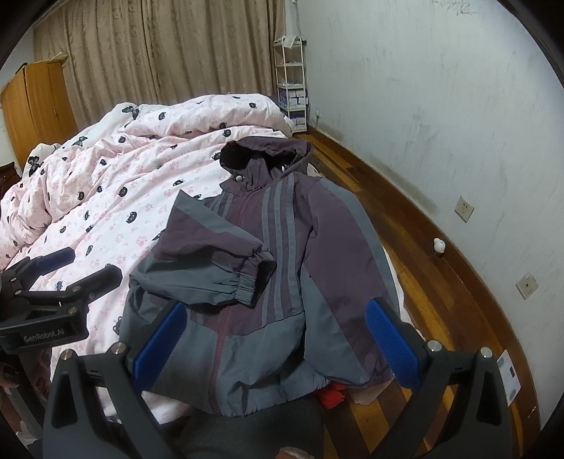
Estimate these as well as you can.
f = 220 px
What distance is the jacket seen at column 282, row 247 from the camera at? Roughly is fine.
25 cm
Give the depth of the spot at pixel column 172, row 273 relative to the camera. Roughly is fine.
27 cm
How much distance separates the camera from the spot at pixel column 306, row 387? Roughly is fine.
21 cm
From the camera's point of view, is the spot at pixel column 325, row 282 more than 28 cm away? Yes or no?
no
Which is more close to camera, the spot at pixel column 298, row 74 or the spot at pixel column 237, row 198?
the spot at pixel column 237, row 198
